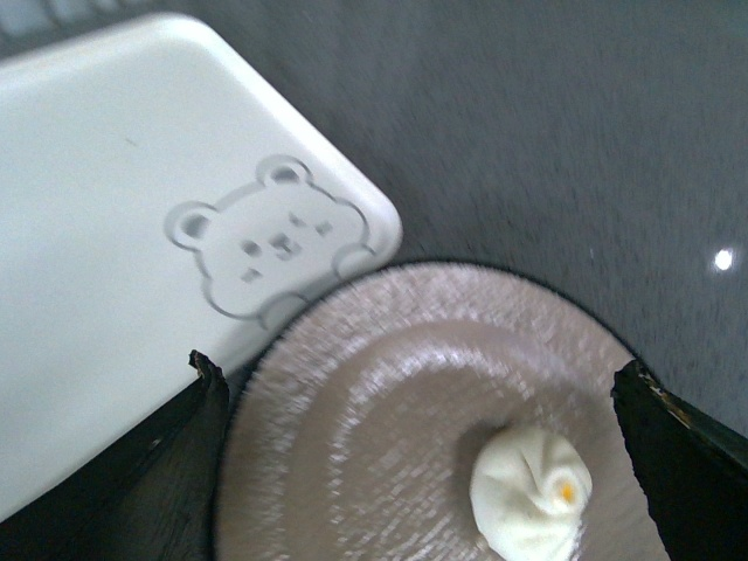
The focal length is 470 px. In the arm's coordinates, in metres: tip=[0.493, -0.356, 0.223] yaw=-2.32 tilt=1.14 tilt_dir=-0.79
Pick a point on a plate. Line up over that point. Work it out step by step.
Plate: at (387, 410)
Spot straight below the gripper: (361, 500)
Error right in the picture ≈ 0.011 m
Error up in the picture ≈ 0.039 m
Picture right, in the arm's axes = (cos(yaw), sin(yaw)) = (cos(-2.32), sin(-2.32)) = (-0.681, -0.732)
Picture up, in the arm's axes = (-sin(yaw), cos(yaw)) = (0.732, -0.681)
Move = error right × picture right + error up × picture up = 0.011 × (-0.681, -0.732) + 0.039 × (0.732, -0.681) = (0.021, -0.035) m
Goal = tip + move = (0.493, -0.356) + (0.021, -0.035) = (0.514, -0.391) m
Distance to move = √(0.021² + (-0.035)²) = 0.041 m
Lined up before moving (within 0.02 m)? 0.041 ≥ 0.02, so no
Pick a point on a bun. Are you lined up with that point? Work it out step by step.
Bun: at (528, 491)
Spot straight below the gripper: (361, 500)
Error right in the picture ≈ 0.071 m
Error up in the picture ≈ 0.003 m
Picture right, in the arm's axes = (cos(yaw), sin(yaw)) = (cos(-2.32), sin(-2.32)) = (-0.681, -0.732)
Picture up, in the arm's axes = (-sin(yaw), cos(yaw)) = (0.732, -0.681)
Move = error right × picture right + error up × picture up = 0.071 × (-0.681, -0.732) + 0.003 × (0.732, -0.681) = (-0.046, -0.054) m
Goal = tip + move = (0.493, -0.356) + (-0.046, -0.054) = (0.447, -0.410) m
Distance to move = √((-0.046)² + (-0.054)²) = 0.071 m
Lined up (within 0.02 m)? 0.071 ≥ 0.02, so no
